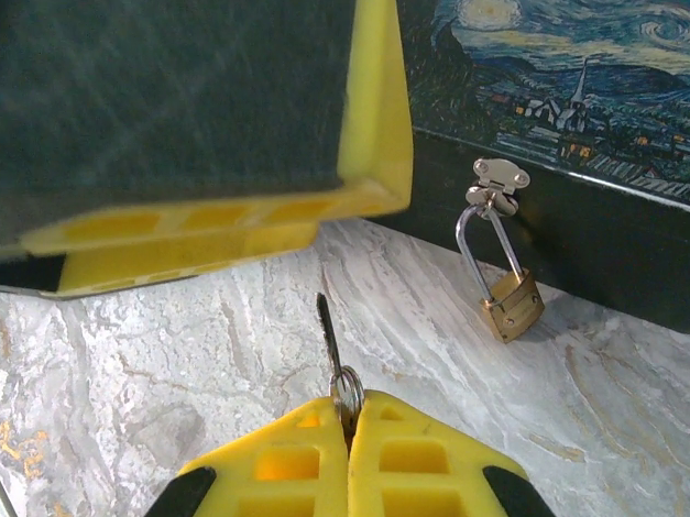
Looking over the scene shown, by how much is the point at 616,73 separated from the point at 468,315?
0.130m

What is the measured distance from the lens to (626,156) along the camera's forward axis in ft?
0.537

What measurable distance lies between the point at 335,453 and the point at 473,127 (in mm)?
149

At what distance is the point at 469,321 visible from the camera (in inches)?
8.89

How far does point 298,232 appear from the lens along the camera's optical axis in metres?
0.116

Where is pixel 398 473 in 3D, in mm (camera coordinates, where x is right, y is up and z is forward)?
(8, -31, 62)

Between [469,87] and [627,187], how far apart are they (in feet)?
0.252

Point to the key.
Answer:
[330,329]

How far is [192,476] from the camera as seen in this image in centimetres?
6.1

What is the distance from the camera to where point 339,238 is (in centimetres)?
25.7

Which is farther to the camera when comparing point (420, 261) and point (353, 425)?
point (420, 261)

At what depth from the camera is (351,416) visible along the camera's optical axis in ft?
0.267

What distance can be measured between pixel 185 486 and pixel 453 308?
18.9 cm

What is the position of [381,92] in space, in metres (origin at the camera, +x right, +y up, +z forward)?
(0.004, 0.020, 0.052)

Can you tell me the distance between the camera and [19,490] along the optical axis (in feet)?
0.661

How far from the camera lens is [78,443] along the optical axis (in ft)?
0.689

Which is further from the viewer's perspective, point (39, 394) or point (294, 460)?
point (39, 394)

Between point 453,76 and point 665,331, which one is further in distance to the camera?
point 665,331
